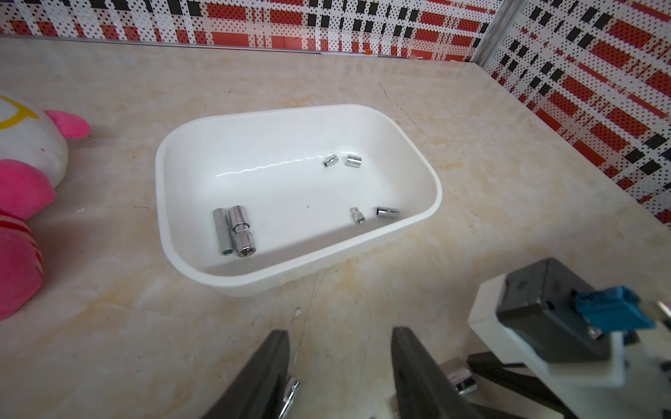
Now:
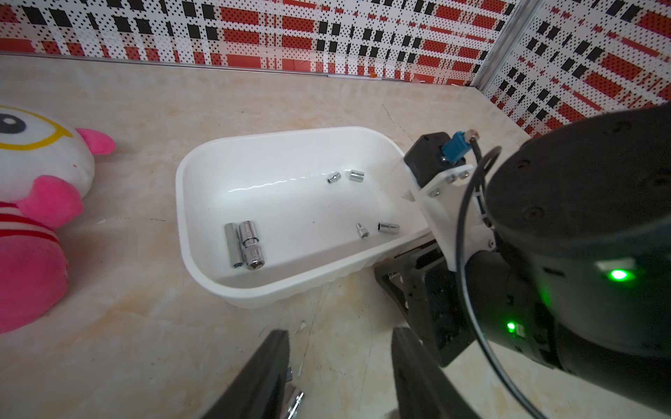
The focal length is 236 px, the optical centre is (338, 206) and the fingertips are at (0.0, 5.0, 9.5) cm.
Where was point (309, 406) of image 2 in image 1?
[306, 394]
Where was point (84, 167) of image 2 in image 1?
[54, 152]
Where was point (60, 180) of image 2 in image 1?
[24, 165]
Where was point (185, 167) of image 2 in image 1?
[166, 149]
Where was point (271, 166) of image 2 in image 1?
[261, 148]
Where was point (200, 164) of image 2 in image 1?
[183, 145]
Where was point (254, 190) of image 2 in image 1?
[245, 174]
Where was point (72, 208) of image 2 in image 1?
[40, 196]
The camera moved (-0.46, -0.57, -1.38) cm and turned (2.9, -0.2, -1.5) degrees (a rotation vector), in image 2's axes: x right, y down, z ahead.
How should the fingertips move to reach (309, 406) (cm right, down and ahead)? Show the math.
Same point in image 1: (306, 394)
Lens distortion: small
With the camera's turn undone = (306, 394) rotated by (-2.9, 0.2, 1.5) degrees = (300, 413)
Parallax in x = 300 - 309 = -9 px, too small to triangulate
Estimated depth ~ 18.4 cm
Right of the camera ~ -2.3 cm
Down from the camera ~ 14.7 cm
Offset = (right, down, depth) - fingertips = (-2.3, 14.7, 18.4) - (0.0, 5.0, 9.5) = (-2.3, 9.7, 8.9) cm
Is that point where the fingertips would close? no
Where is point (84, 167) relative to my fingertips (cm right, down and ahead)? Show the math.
Same point in image 1: (54, 152)
Lens distortion: small
With the camera's turn undone = (54, 152) rotated by (-2.9, 0.2, 1.5) degrees = (60, 157)
Parallax in x = 60 - 84 = -24 px
Pixels from centre = 60 - 338 = -278 px
Depth = (focal length * move right - pixels from centre * move ahead) / parallax = (236 * (-0.46) - (-278) * (-1.38)) / (-24) = (-108.56 - 383.64) / (-24) = -492.2 / (-24) = 20.5 cm
Right of the camera ~ -22.2 cm
Down from the camera ~ -3.2 cm
Offset = (right, down, depth) - fingertips = (-22.2, -3.2, 20.5) - (0.0, 5.0, 9.5) = (-22.2, -8.2, 11.0) cm
Is that point where the fingertips would close? no
